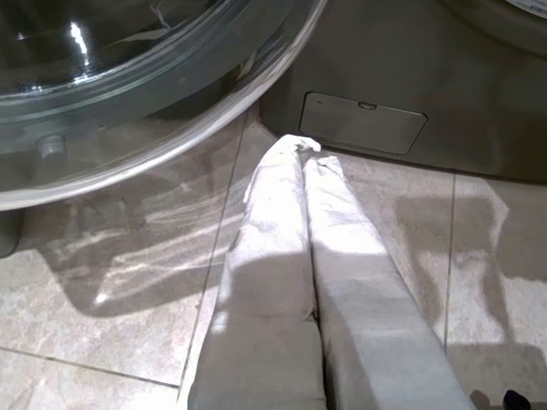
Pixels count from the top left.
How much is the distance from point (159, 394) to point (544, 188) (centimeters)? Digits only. 63.8
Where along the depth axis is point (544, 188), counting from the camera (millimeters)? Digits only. 830
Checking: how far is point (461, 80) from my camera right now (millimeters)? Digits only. 630
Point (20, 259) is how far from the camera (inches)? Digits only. 28.9
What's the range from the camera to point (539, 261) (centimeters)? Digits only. 78.1
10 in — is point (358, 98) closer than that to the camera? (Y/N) N
